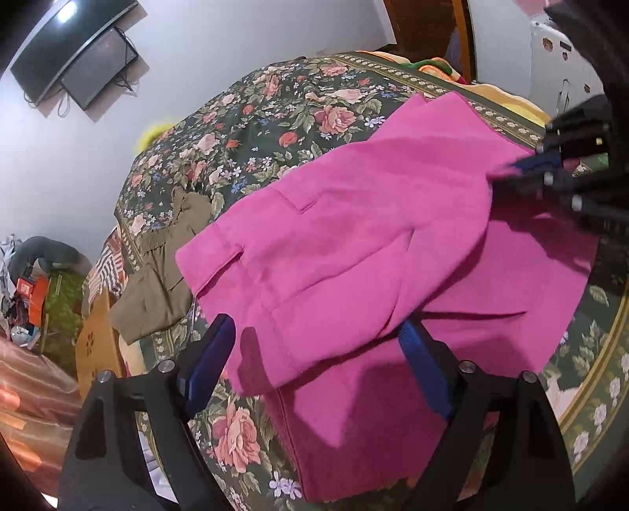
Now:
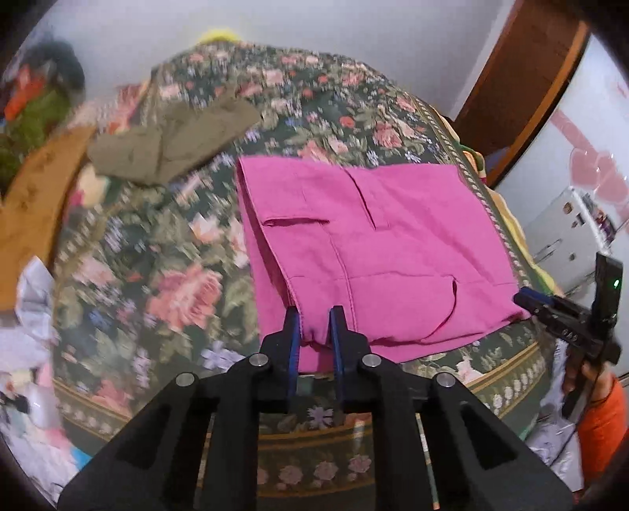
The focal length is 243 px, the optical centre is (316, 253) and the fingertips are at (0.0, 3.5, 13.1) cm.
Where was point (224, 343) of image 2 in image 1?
[279, 473]
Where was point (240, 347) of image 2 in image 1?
[290, 474]
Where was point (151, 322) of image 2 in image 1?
[223, 468]
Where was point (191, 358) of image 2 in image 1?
[260, 491]
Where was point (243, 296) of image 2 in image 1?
[273, 429]
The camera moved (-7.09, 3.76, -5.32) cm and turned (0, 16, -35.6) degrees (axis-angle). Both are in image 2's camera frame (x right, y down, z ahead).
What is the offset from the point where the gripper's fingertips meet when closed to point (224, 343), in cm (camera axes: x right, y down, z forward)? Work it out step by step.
Match in image 1: (279, 473)
Lens distortion: too large to triangulate
Estimated depth ≈ 13.8 cm
Right of the camera ≈ -5.8 cm
Down from the camera ≈ 5.7 cm
Offset = (right, down, depth) − fingertips = (-5.8, 5.7, 13.8) − (0.0, 3.5, 13.1) = (-5.8, 2.2, 0.7) cm
Between the fingers? no
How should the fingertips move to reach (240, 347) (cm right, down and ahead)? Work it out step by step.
Match in image 1: (290, 474)
Lens distortion: too large to triangulate
Estimated depth ≈ 13.7 cm
Right of the camera ≈ -4.7 cm
Down from the camera ≈ 5.8 cm
Offset = (right, down, depth) − fingertips = (-4.7, 5.8, 13.7) − (0.0, 3.5, 13.1) = (-4.7, 2.3, 0.6) cm
Between the fingers? no
